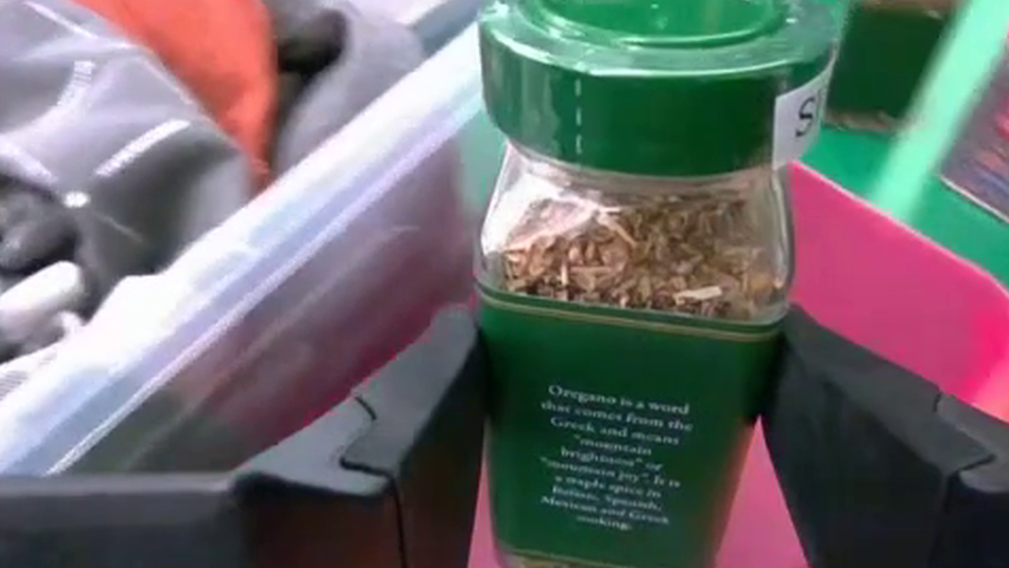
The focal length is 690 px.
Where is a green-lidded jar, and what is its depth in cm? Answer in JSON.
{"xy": [660, 60], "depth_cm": 7.3}
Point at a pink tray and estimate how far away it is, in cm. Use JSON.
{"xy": [876, 282], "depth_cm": 21.8}
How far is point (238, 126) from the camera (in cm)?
17.8
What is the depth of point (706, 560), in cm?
10.6
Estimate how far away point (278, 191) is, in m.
0.129
